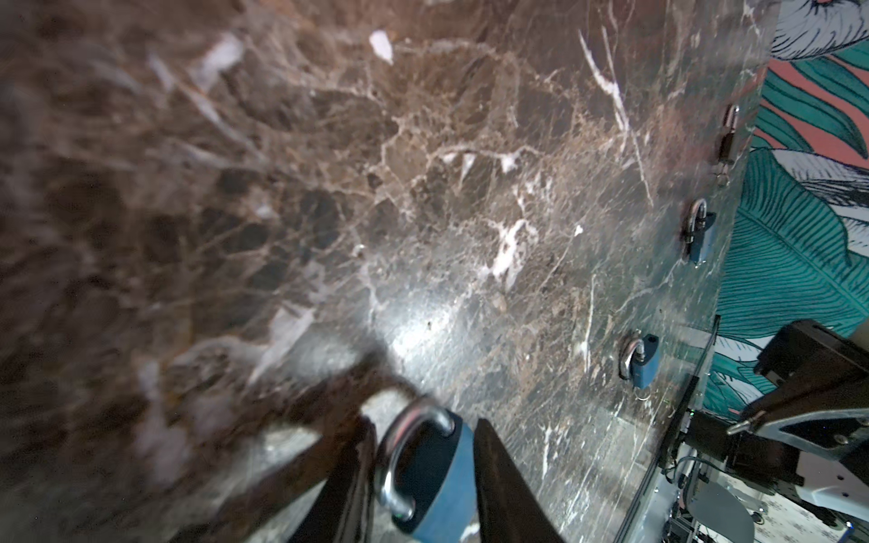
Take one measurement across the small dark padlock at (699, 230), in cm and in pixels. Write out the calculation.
True span: about 6.9 cm
Edge pixels: (693, 262), (706, 202)
Span in the image = sqrt((706 - 693)^2 + (262 - 202)^2) = 61 px
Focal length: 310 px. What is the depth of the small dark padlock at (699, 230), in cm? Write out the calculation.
Depth = focal length * true span / span in the image = 310 * 6.9 / 61 = 35.1 cm
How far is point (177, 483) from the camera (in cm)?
6.6
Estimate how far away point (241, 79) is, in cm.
6.0
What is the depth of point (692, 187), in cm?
32.4
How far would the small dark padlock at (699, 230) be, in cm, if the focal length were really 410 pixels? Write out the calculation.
Depth = focal length * true span / span in the image = 410 * 6.9 / 61 = 46.4 cm
